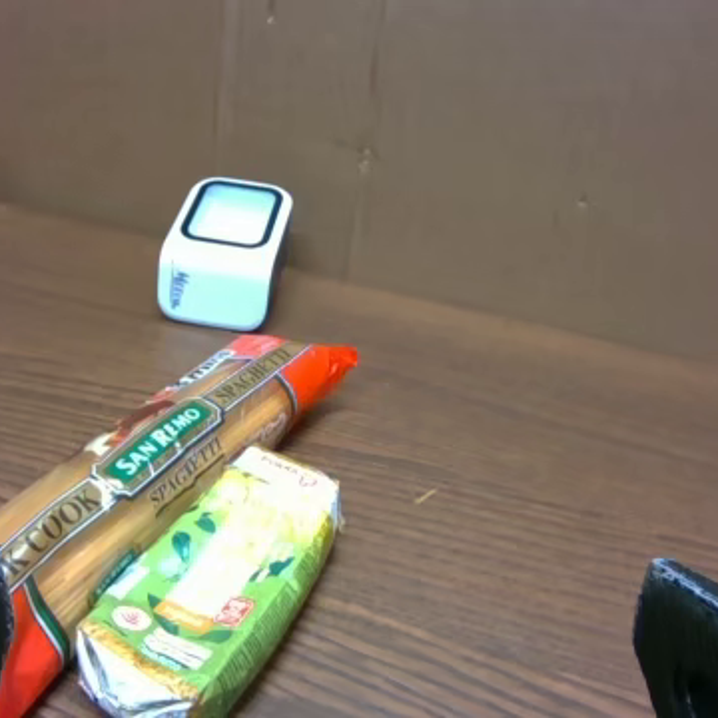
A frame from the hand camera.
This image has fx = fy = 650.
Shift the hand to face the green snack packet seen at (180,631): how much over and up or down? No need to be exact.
left 0.05 m, then down 0.12 m

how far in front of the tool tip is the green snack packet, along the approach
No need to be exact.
0.11 m

